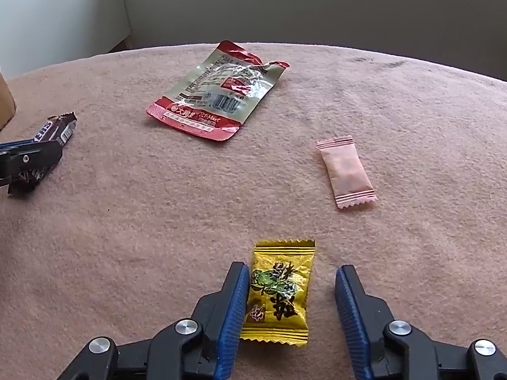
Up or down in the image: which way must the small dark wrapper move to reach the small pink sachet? down
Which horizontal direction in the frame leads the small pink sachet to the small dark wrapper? left
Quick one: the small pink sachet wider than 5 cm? no
